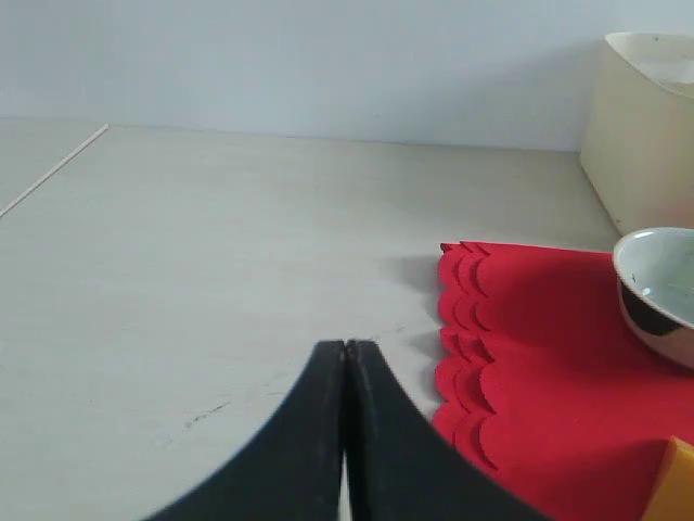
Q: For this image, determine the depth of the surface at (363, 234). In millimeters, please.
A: Approx. 492 mm.
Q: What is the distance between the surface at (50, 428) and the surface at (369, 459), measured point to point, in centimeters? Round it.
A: Approx. 31 cm.
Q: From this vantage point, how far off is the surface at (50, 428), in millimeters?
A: Approx. 311 mm.
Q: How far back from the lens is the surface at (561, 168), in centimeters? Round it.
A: Approx. 62 cm.
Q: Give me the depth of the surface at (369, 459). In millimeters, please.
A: Approx. 73 mm.
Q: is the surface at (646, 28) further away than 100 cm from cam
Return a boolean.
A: False
